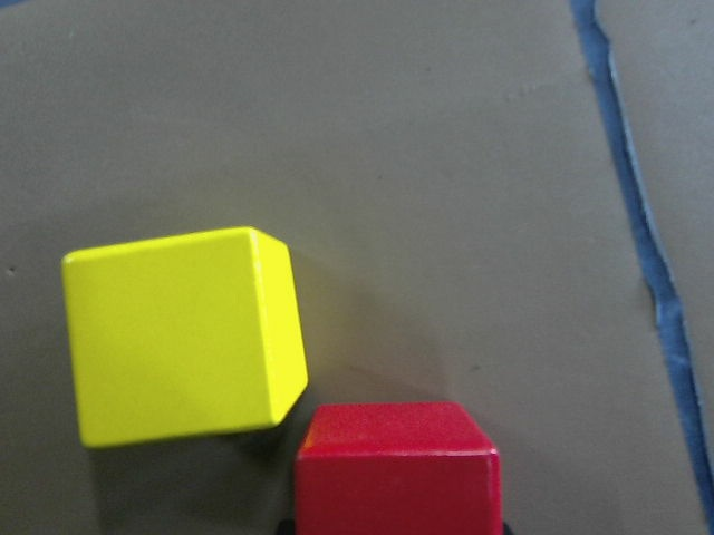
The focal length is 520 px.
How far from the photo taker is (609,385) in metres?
0.171

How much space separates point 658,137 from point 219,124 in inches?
5.86

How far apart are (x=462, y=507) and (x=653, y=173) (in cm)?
12.8

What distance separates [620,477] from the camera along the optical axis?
0.557 ft

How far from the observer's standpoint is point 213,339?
4.96 inches

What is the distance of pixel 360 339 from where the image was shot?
0.175 metres

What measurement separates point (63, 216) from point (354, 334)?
0.358 feet

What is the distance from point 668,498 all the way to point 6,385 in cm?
22.6

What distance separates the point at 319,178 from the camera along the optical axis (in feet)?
0.581

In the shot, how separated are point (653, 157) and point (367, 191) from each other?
96 mm

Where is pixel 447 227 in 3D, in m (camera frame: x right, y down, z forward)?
(0.030, -0.014, 0.175)

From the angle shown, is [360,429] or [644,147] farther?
[644,147]

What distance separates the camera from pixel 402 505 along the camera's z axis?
4.59 inches

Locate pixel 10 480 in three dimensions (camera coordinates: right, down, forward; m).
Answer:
(-0.120, 0.073, 0.178)

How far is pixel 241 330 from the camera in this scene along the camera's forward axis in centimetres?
12.6

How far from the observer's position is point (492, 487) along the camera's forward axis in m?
0.117

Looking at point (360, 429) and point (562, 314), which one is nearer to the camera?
point (360, 429)

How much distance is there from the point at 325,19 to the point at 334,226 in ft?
0.236

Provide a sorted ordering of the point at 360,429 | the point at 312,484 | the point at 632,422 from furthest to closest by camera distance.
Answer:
the point at 632,422 → the point at 360,429 → the point at 312,484

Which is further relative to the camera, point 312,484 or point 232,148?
point 232,148

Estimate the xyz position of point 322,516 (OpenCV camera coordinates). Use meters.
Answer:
(-0.008, 0.055, 0.116)

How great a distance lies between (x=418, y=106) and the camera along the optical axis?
17.7cm

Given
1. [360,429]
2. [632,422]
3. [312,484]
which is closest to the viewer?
[312,484]
